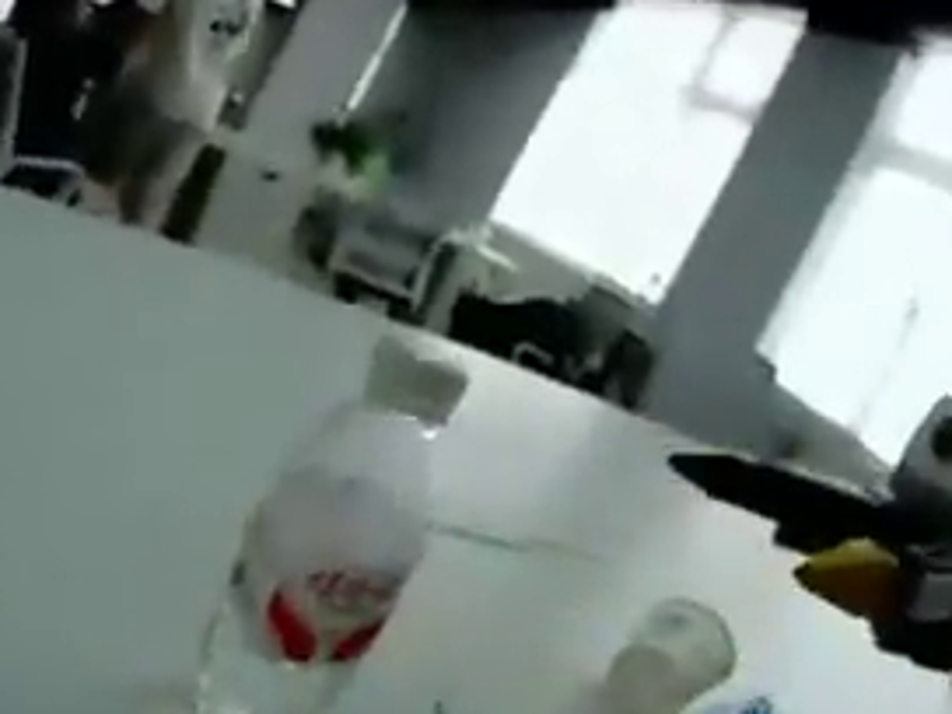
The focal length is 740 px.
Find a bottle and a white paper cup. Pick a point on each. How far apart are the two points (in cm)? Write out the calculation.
Bottle: pixel (341, 523), depth ≈ 23.5 cm
White paper cup: pixel (677, 652), depth ≈ 42.4 cm
Gap across the image ≈ 20.7 cm
Depth gap = 42.4 - 23.5 = 18.9 cm
Total distance = sqrt(gap across the image^2 + depth gap^2) = sqrt(20.7^2 + 18.9^2) = 28.0 cm
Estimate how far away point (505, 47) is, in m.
4.947
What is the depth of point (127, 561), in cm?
34.8
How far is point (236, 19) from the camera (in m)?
2.283
